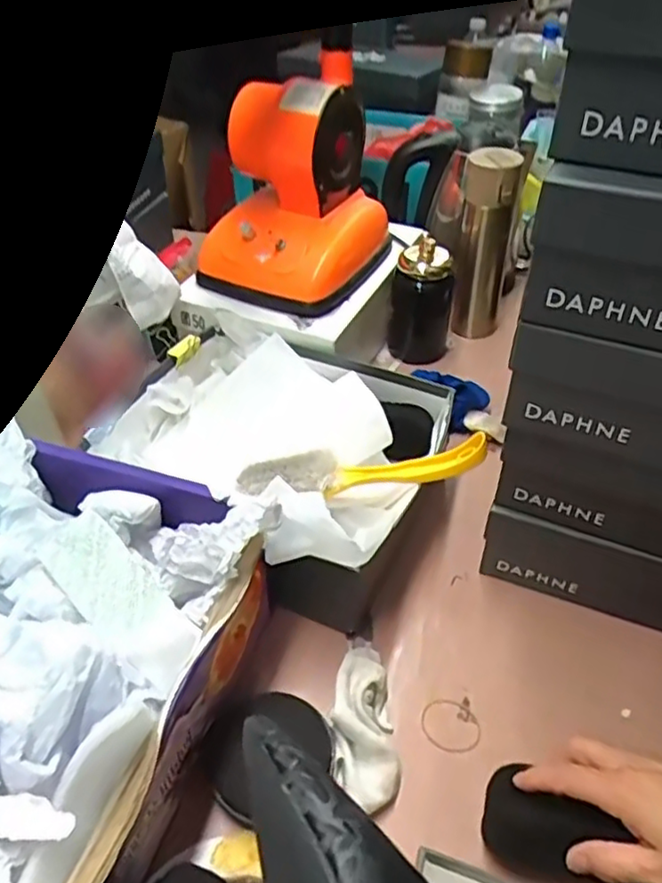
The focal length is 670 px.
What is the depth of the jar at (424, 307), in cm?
86.5
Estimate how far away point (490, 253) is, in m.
0.82
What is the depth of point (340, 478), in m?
0.57
